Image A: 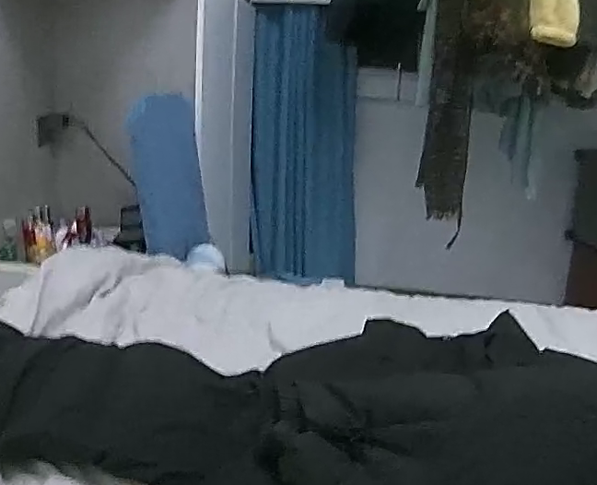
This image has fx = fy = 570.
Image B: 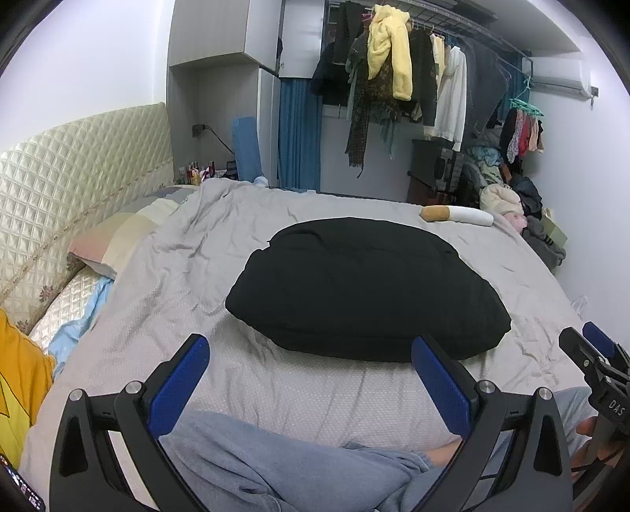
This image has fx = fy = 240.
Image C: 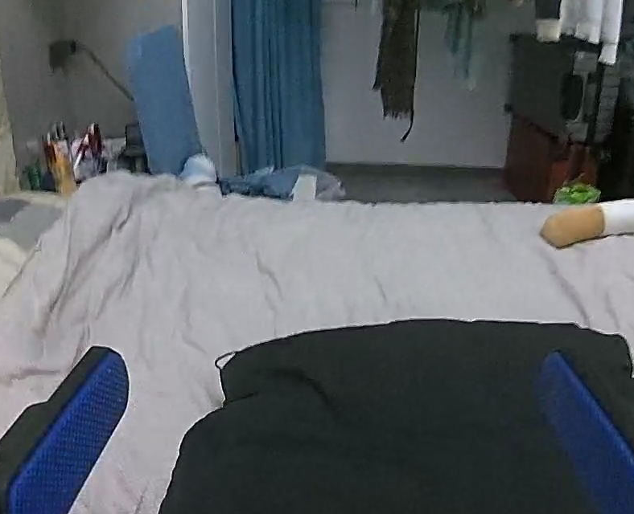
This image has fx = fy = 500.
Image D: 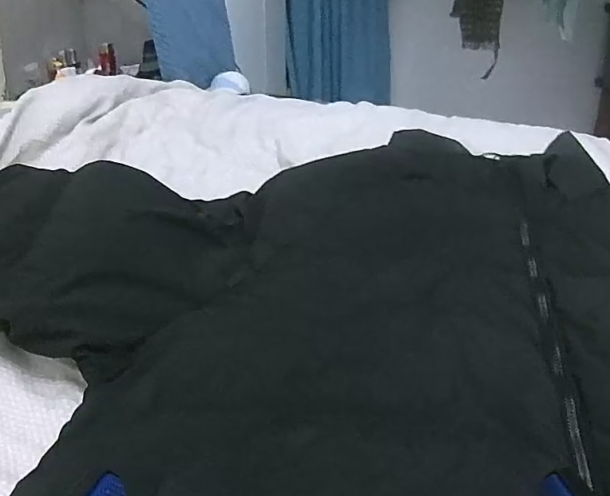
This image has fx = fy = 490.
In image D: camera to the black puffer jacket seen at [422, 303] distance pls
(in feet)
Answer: Depth: 1.0 feet.
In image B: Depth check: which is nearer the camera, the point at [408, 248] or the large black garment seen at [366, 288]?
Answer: The large black garment seen at [366, 288] sits closer.
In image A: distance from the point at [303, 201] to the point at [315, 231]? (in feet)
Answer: Just about 0.5 feet.
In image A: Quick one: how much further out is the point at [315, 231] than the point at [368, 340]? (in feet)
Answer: 5.5 feet more distance.
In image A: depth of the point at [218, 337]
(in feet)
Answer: Approximately 2.7 feet.
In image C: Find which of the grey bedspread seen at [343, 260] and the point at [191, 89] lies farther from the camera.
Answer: The point at [191, 89], it's more distant.
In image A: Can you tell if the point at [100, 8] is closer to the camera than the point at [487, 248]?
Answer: Yes.
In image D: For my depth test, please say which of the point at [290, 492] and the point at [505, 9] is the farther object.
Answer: The point at [505, 9], I'd say.
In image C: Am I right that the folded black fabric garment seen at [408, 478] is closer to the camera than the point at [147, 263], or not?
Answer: Yes.
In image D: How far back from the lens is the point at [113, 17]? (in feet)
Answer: About 4.1 feet.
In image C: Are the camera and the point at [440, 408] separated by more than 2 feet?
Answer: No.
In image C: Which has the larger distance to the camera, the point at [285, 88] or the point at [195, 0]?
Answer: The point at [285, 88] is the more distant one.
